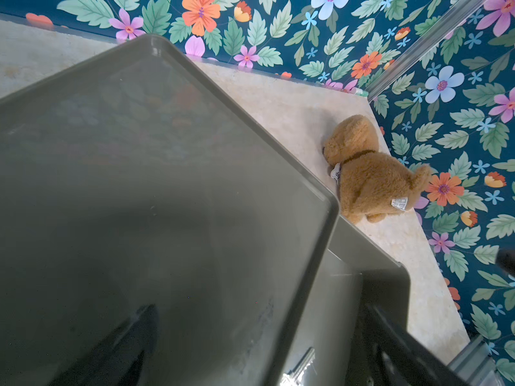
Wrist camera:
### Work out how far the gripper fingertips are from the matching olive-grey drawer located at (375, 263). Give it in mm.
182

### Report the distance the silvery metal key located at (299, 366) lies ahead of the fingertips along the gripper's heading. Give it in mm.
43

### Must the jaws be moved left so they line up with the silvery metal key located at (299, 366)? Reply YES or NO.
NO

### What's the image-vertical offset of the silvery metal key located at (299, 366) from the gripper's line in the wrist camera? Give it in mm. Use signs: + is down.
+126

